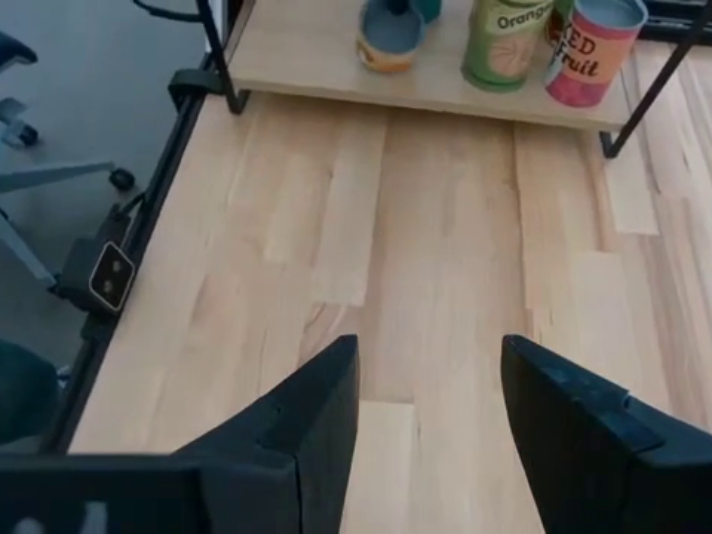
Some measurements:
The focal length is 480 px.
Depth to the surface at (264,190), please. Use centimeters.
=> 46.9 cm.
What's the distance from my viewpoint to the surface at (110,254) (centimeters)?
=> 38.1 cm.
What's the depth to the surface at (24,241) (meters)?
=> 1.436 m.
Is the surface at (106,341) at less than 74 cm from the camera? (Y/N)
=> Y.
